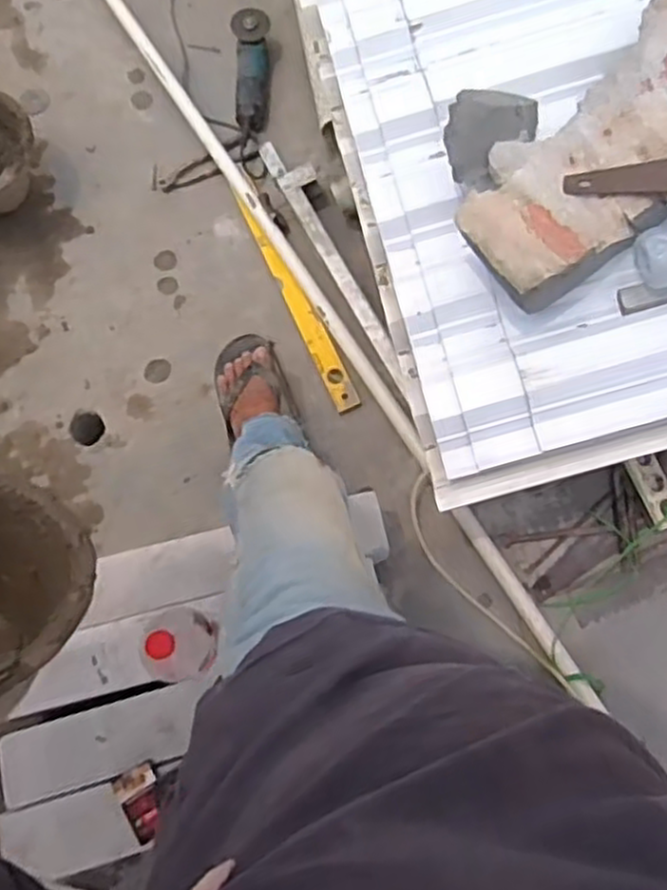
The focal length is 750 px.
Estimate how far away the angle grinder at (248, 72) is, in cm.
164.4
